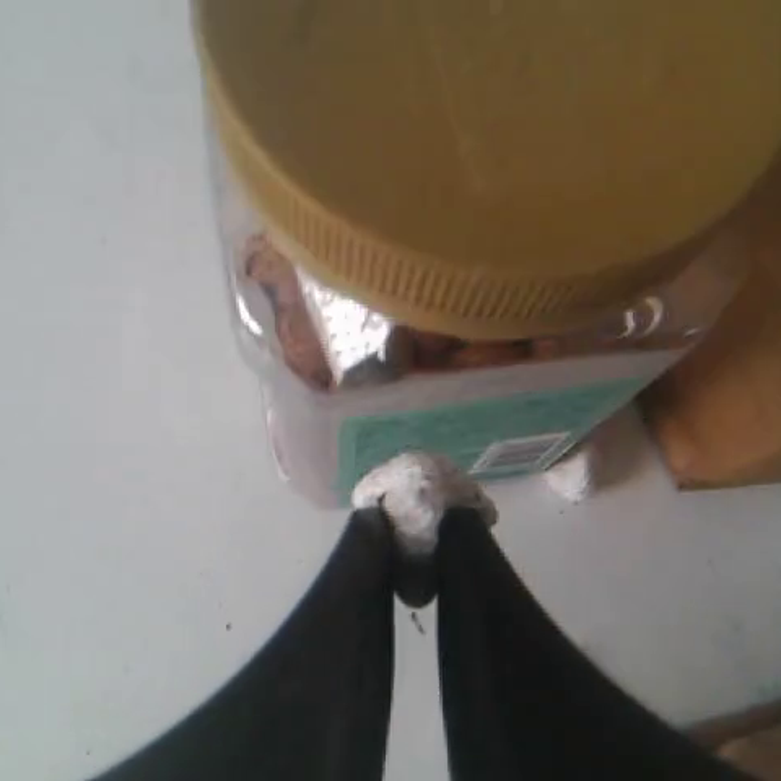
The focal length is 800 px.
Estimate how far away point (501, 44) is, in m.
0.121
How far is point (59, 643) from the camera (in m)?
0.237
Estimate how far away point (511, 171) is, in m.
0.113
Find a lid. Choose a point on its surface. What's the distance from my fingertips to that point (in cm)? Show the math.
Where the fingertips would meet: at (417, 568), depth ≈ 12.0 cm
Lid: at (482, 166), depth ≈ 11.2 cm
Forward = object depth − fingertip depth = 11.2 − 12.0 = -0.8 cm
Right of the fingertips ≈ 0.9 cm
Down from the fingertips ≈ -5.8 cm
Straight-line distance = √(forward² + right² + down²) = √((-0.8)² + 0.9² + (-5.8)²) = 5.9 cm
